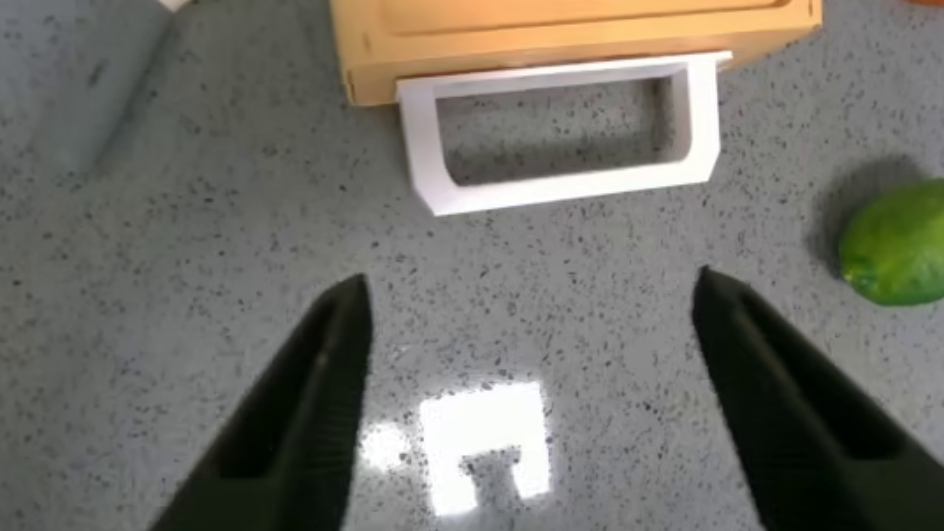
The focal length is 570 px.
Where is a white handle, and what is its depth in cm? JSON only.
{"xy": [686, 166], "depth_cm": 26.5}
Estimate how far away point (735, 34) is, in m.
0.225
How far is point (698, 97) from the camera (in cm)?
26.0
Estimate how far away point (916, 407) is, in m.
0.364
